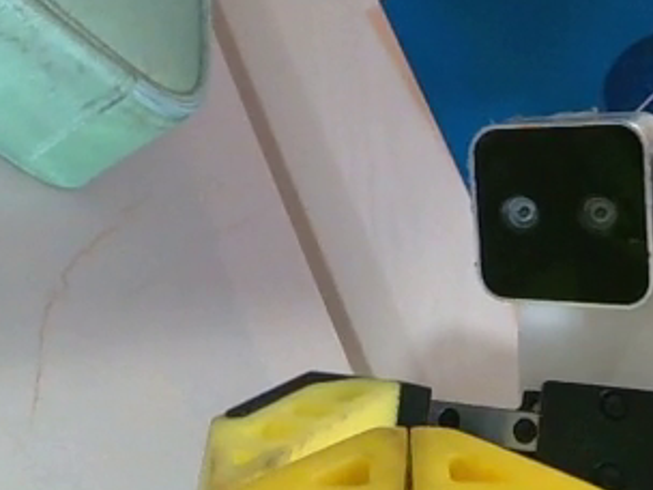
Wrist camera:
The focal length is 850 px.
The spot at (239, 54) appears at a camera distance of 31.8 in.
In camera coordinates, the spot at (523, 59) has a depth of 27.6 in.
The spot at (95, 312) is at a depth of 17.9 in.
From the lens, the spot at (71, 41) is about 15.4 in away.
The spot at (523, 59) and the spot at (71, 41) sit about 16.7 in from each other.
